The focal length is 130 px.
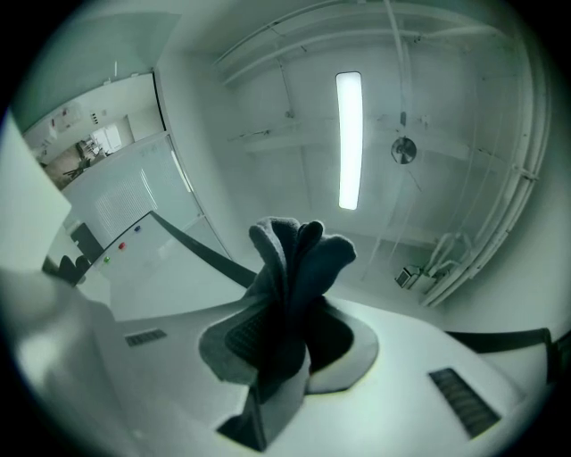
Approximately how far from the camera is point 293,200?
2.619 metres

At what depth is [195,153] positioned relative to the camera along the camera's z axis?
1.551 m

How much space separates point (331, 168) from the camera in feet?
6.188

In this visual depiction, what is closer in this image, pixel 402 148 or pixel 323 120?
pixel 402 148

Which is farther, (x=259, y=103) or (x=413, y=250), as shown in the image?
(x=413, y=250)

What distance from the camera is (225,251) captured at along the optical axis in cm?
236.6

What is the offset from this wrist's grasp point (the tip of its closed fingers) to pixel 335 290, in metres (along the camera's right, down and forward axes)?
(0.722, 0.914, 1.820)

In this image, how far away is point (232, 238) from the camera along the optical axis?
2443 mm

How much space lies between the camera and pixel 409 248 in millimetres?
2011

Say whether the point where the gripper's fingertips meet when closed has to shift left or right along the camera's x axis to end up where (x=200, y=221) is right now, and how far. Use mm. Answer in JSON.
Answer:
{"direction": "left", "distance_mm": 1379}

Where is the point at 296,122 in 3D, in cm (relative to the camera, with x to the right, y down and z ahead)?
(9.6, -150.7, 163.4)

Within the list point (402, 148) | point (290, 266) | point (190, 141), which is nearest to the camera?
point (290, 266)

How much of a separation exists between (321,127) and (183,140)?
1.879m

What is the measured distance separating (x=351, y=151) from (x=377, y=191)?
1.110m

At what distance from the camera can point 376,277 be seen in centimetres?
194.5

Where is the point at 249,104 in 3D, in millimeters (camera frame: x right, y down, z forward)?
(-659, -2011, 1690)

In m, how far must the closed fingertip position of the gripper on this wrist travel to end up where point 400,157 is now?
1.155

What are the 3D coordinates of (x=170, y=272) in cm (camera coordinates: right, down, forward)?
(-174.3, 65.0, 154.3)

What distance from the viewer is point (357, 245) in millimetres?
2418

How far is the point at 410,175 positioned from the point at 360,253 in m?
1.526

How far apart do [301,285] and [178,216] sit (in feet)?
7.030

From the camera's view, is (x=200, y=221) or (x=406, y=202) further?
(x=200, y=221)

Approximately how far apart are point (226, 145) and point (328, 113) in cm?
164.9

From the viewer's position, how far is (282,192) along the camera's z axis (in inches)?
103.32

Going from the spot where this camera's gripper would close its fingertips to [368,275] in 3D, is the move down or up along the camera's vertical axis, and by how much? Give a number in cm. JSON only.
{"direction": "down", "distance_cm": 73.1}

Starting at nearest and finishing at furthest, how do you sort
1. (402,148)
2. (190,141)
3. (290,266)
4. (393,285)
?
(290,266) < (402,148) < (190,141) < (393,285)

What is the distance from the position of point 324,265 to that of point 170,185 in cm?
212.3
